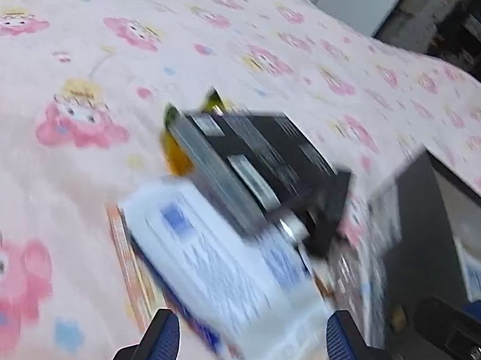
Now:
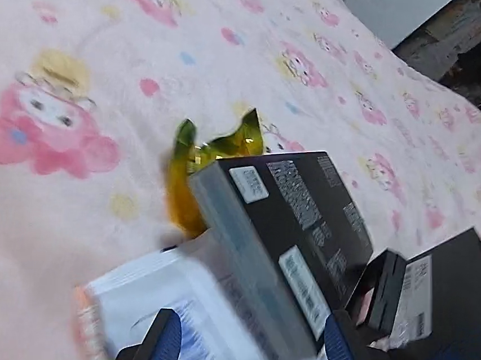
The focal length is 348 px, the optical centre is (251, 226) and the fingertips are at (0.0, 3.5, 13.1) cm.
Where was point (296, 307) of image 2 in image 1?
[250, 193]
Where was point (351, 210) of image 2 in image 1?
[307, 148]
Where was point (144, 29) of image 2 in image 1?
[133, 56]
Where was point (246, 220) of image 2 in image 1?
[208, 146]
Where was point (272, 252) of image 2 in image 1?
[226, 160]
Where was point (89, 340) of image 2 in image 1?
[119, 234]
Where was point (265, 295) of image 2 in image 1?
[228, 188]
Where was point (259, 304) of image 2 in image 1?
[226, 197]
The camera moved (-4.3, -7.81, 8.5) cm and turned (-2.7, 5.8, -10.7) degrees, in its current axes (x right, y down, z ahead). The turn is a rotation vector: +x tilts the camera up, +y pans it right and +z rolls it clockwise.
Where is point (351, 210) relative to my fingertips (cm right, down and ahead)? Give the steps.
Same point in image 1: (307, 148)
Lens distortion: small
Corrected for the turn = (307, 148) rotated by (2.7, -5.8, 10.7) degrees = (287, 140)
Parallax in y = 140 - 210 = -70 px
Pixels from centre = 140 - 226 = -86 px
Depth = (focal length * move down - pixels from centre * move ahead) / parallax = (348 * (-7.81) - (-86) * 8.5) / (-70) = (-2717.88 - (-731)) / (-70) = -1986.88 / (-70) = 28.4 cm
Right of the camera ~ 8.4 cm
Down from the camera ~ -1.4 cm
From the fingertips = (right, down, depth) - fingertips = (8.4, -1.4, 28.4) - (0.0, 3.5, 13.1) = (8.4, -4.9, 15.3) cm
Between the fingers? no
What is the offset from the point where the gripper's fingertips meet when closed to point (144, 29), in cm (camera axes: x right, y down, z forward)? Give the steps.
Same point in image 1: (133, 56)
Lens distortion: too large to triangulate
Estimated depth ~ 26.4 cm
Right of the camera ~ -9.6 cm
Down from the camera ~ -17.7 cm
From the fingertips = (right, down, depth) - fingertips = (-9.6, -17.7, 26.4) - (0.0, 3.5, 13.1) = (-9.6, -21.2, 13.3) cm
Between the fingers? no
